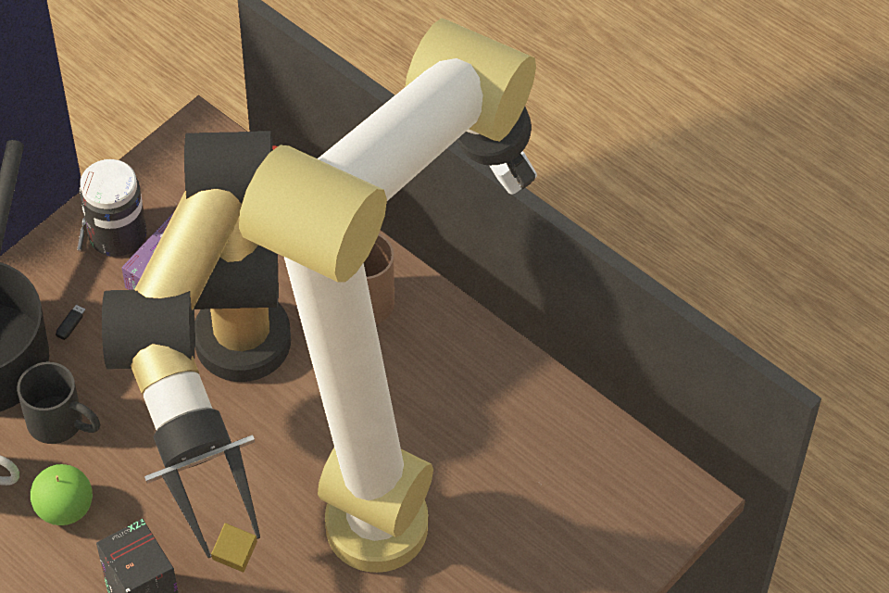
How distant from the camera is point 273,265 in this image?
2749 millimetres

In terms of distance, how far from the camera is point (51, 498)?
272.8cm

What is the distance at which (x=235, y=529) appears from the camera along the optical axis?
103.03 inches

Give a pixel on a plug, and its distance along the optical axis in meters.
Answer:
[69,322], 2.926 meters

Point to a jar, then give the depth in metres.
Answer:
[113, 208], 2.909 metres

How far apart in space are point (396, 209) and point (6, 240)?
0.75 m

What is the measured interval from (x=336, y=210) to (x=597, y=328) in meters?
0.99

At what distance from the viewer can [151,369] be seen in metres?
2.65

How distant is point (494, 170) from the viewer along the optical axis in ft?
8.59

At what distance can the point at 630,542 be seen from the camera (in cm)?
277.4

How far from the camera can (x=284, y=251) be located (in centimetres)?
209.2

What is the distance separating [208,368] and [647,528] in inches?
22.65

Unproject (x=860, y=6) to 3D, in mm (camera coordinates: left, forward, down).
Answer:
(-795, 4461, -554)

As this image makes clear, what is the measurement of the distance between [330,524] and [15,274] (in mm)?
509

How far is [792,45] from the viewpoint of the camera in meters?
4.40

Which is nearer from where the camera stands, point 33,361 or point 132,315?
point 132,315

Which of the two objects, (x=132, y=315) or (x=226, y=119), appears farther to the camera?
(x=226, y=119)

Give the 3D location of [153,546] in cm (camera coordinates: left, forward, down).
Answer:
(32.6, 261.9, 28.0)

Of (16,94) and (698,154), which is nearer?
(16,94)
